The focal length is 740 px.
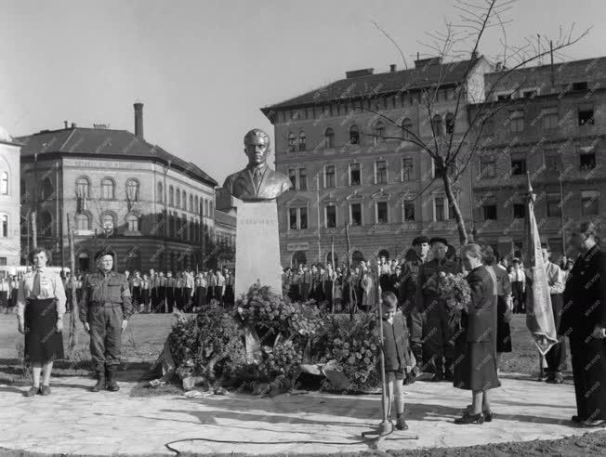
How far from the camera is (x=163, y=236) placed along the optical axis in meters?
72.6

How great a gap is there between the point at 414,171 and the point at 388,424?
5120 cm

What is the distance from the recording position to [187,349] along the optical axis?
9859 millimetres

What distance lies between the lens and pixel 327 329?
31.9 feet

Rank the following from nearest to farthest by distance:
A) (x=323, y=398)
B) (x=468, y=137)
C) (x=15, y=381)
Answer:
(x=323, y=398) → (x=15, y=381) → (x=468, y=137)

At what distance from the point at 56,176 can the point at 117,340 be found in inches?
2398

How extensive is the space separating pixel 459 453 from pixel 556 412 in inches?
87.0

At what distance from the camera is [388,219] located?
5756 cm

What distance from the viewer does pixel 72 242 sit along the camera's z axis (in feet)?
49.0

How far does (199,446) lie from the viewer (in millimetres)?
6480

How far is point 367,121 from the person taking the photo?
57.8 metres

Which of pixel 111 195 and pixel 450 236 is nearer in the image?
pixel 450 236

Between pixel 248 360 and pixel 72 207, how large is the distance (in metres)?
60.6

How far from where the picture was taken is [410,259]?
41.6ft

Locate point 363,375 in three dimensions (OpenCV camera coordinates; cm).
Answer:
(75, 181, 903)

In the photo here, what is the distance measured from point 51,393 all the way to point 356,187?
164 ft

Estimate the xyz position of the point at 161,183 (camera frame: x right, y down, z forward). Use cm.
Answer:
(-1399, -445, 7269)

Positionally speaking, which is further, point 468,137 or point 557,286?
point 468,137

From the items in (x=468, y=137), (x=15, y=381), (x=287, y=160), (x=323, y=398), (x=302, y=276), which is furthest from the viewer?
(x=287, y=160)

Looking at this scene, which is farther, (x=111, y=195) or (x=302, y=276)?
(x=111, y=195)

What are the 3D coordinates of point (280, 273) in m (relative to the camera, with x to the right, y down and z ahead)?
(-0.33, 0.65, 10.64)

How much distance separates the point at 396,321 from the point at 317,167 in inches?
2061

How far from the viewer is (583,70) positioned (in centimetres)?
5259
